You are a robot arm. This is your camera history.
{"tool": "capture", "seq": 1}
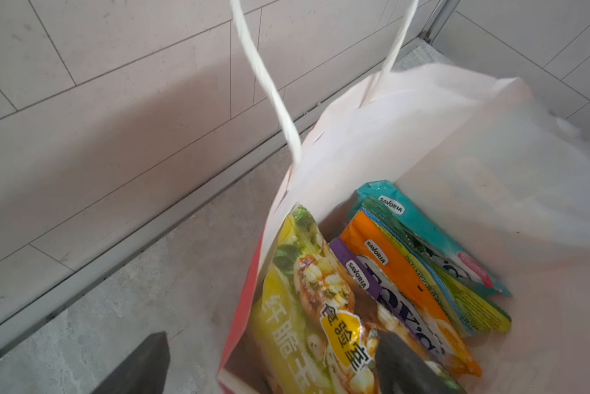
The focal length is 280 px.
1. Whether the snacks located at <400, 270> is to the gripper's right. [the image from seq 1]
yes
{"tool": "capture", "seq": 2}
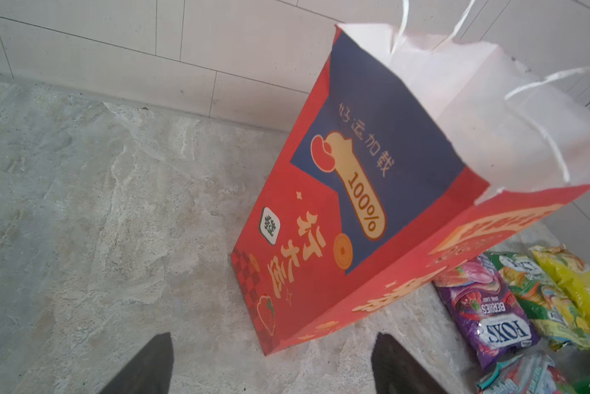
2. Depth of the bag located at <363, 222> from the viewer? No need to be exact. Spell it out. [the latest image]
sixteen centimetres
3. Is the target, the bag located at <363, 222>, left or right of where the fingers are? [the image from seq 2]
right
